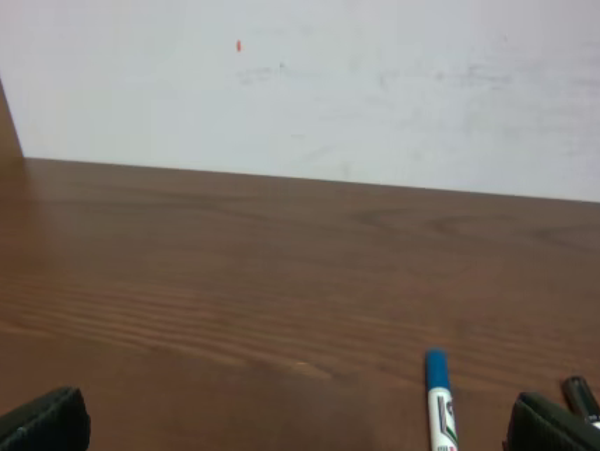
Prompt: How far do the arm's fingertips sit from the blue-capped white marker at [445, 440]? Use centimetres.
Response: 20.3 cm.

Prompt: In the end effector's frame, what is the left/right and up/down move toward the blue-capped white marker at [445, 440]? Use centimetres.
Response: Right by 8.8 cm / down by 14.1 cm.

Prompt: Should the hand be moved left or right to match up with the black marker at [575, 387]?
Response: Right.

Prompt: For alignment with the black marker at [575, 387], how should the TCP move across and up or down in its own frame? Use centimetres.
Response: Right by 19.0 cm / down by 14.3 cm.

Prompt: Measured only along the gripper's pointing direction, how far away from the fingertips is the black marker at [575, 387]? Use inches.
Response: 6.4 in.

